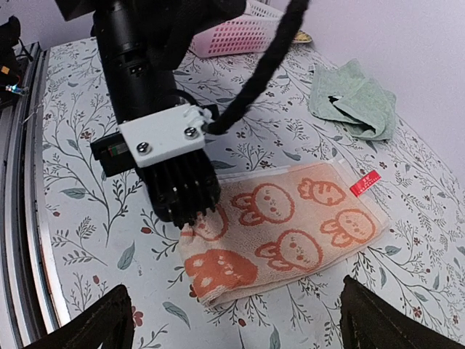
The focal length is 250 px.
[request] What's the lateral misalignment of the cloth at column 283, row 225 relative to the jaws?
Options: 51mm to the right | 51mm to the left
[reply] 51mm to the right
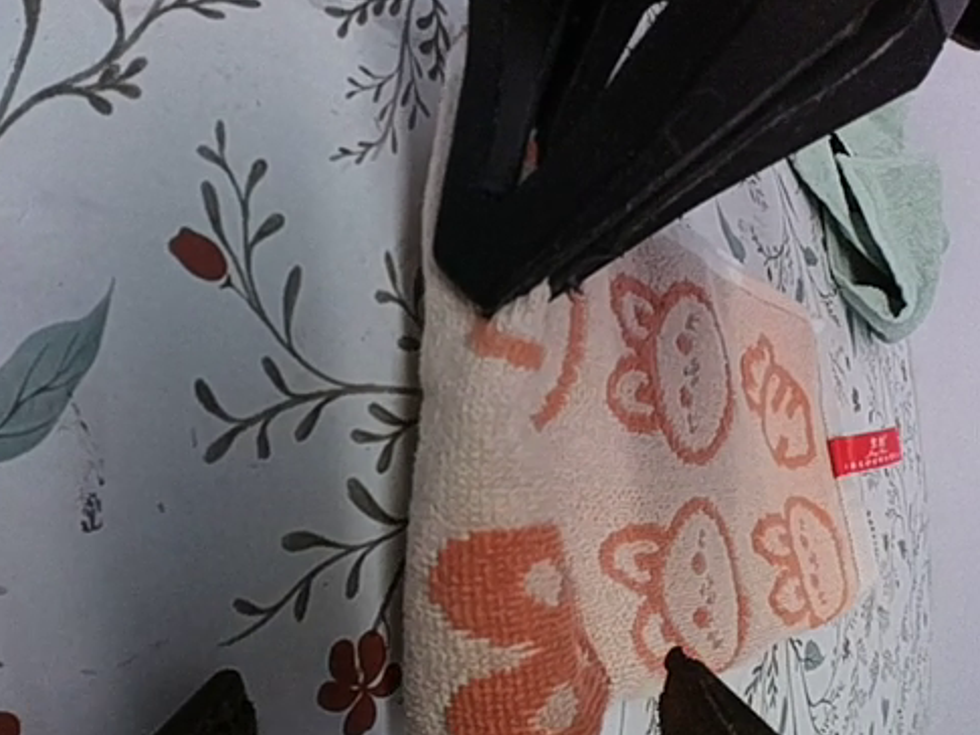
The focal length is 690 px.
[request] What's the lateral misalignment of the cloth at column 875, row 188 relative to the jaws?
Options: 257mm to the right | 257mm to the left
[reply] 257mm to the right
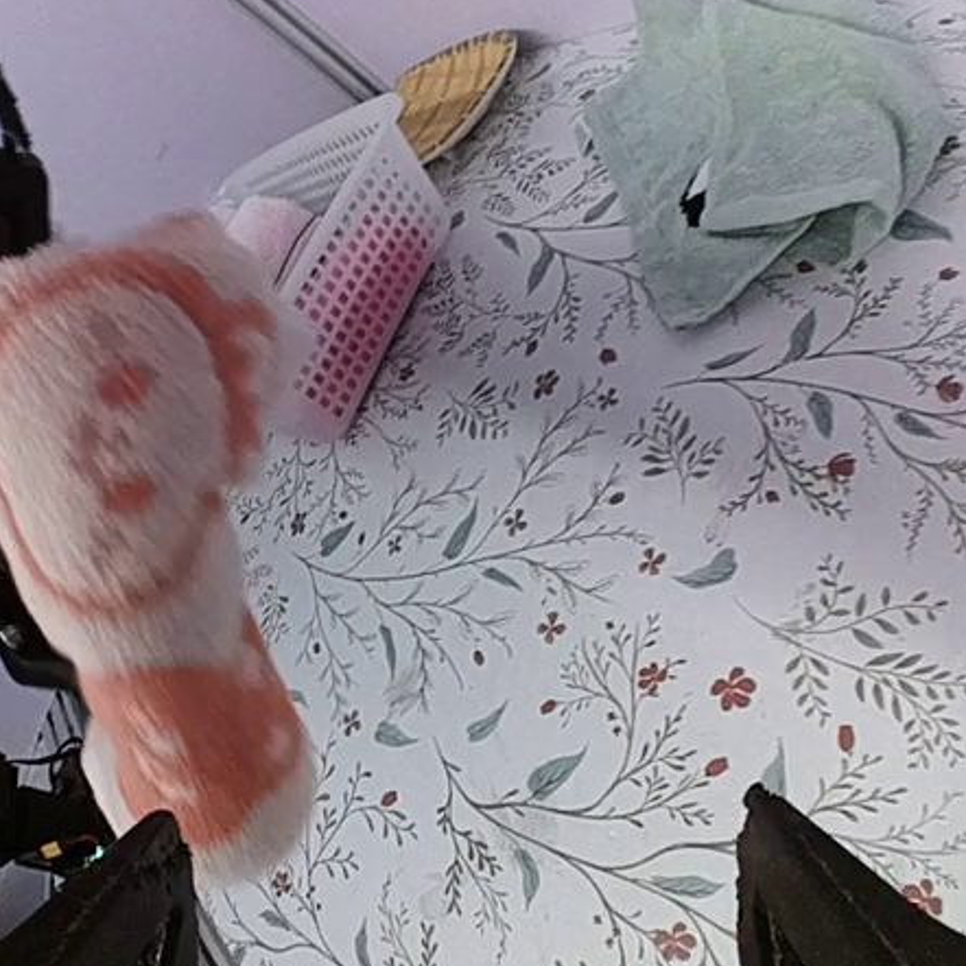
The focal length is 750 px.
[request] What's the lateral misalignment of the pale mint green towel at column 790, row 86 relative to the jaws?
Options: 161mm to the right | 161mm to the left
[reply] 161mm to the right
